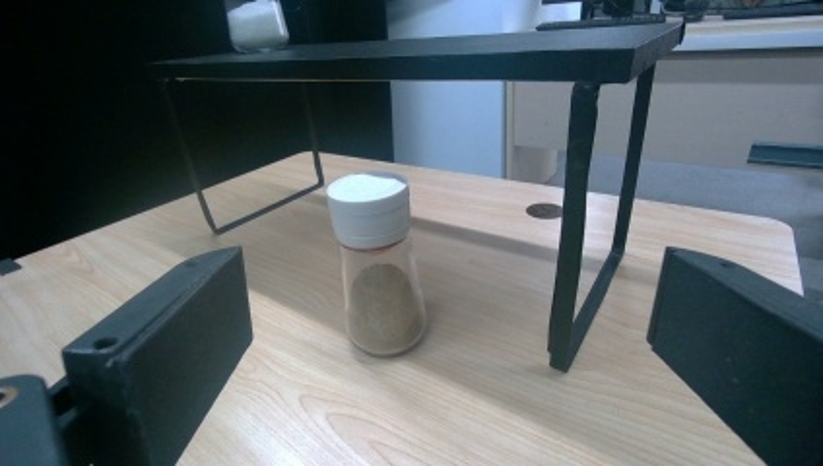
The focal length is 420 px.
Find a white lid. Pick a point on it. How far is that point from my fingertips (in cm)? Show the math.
Where the fingertips would meet: at (444, 258), depth ~ 11.2 cm
White lid: at (369, 212), depth ~ 32.0 cm
Ahead = object depth - fingertip depth = 32.0 - 11.2 = 20.8 cm
Right of the fingertips ~ -4.0 cm
Down from the fingertips ~ -2.2 cm
Straight-line distance = sqrt(ahead**2 + right**2 + down**2) = sqrt(20.8**2 + (-4.0)**2 + (-2.2)**2) = 21.3 cm
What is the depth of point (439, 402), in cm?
34.1
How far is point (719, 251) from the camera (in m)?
0.51
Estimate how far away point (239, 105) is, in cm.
127.6
